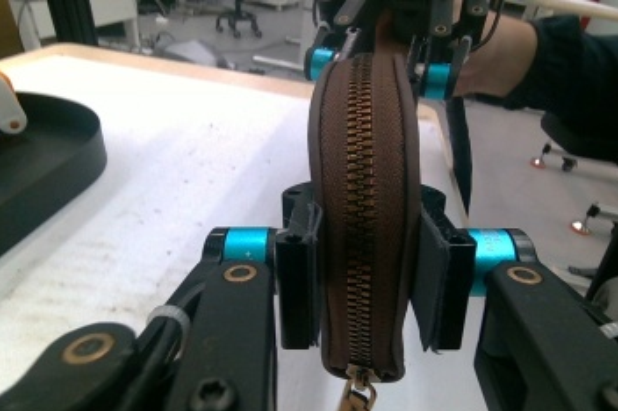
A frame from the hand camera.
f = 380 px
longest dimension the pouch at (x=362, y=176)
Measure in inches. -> 3 in
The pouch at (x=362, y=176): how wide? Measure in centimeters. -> 2 cm
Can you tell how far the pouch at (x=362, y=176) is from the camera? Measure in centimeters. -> 9 cm
